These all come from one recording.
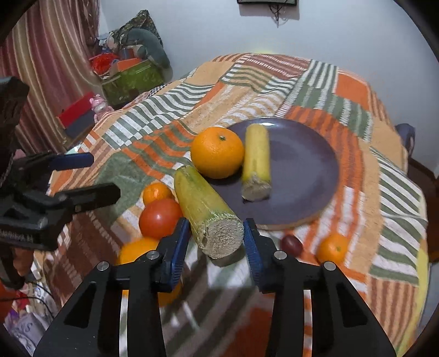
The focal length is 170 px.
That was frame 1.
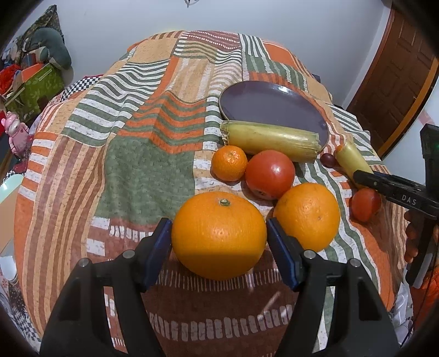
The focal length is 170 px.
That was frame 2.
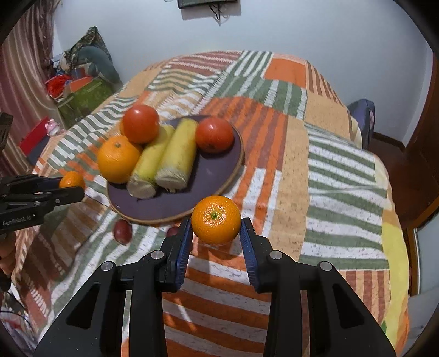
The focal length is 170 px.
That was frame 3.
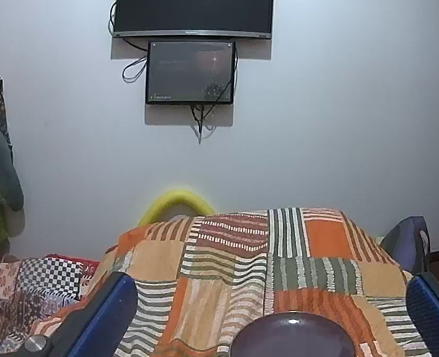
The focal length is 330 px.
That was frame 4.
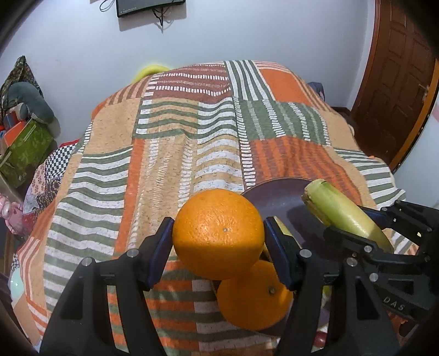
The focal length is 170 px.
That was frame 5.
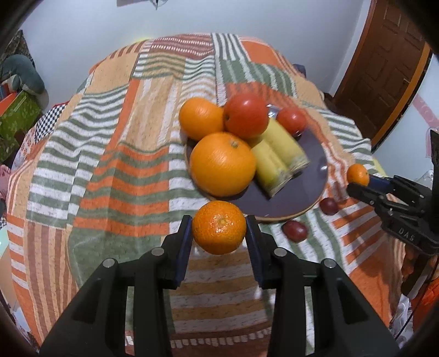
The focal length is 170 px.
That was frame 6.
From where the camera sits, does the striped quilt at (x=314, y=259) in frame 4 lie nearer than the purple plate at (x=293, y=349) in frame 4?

no

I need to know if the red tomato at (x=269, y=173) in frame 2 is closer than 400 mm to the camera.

yes

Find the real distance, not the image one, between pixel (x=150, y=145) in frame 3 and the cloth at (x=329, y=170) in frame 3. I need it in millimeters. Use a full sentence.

The straight-line distance between pixel (x=150, y=145) in frame 3 and the cloth at (x=329, y=170) in frame 3 is 233 mm.

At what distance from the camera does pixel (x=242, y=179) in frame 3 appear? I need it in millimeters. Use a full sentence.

Pixel (x=242, y=179) in frame 3 is at a depth of 187 mm.

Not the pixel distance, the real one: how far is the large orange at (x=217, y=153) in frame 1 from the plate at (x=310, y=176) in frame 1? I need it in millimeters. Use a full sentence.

As the crow flies, the large orange at (x=217, y=153) in frame 1 to the plate at (x=310, y=176) in frame 1 is 121 mm.

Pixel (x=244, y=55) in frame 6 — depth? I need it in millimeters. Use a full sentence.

Relative to the camera, pixel (x=244, y=55) in frame 6 sits at a depth of 392 mm.

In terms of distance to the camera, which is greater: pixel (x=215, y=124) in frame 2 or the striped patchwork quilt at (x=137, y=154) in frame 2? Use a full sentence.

Of pixel (x=215, y=124) in frame 2 and the striped patchwork quilt at (x=137, y=154) in frame 2, the one sitting further away is pixel (x=215, y=124) in frame 2.

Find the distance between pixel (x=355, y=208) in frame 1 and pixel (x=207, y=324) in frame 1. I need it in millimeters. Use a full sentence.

Pixel (x=355, y=208) in frame 1 and pixel (x=207, y=324) in frame 1 are 203 mm apart.

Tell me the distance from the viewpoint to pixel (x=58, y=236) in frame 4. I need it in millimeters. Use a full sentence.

The photo places pixel (x=58, y=236) in frame 4 at a depth of 1572 mm.

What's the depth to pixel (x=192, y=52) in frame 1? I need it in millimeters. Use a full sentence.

Pixel (x=192, y=52) in frame 1 sits 1123 mm from the camera.

